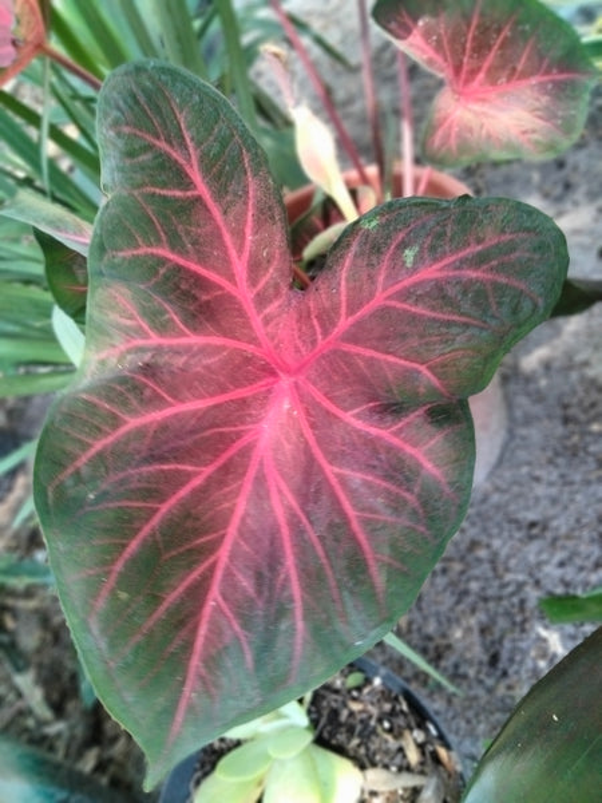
The distance from the caladium plant at (260, 415) to the plant stem at (406, 126) is 11 inches.
The real-world length of the red central vein at (339, 495) comes to approximately 3 inches.
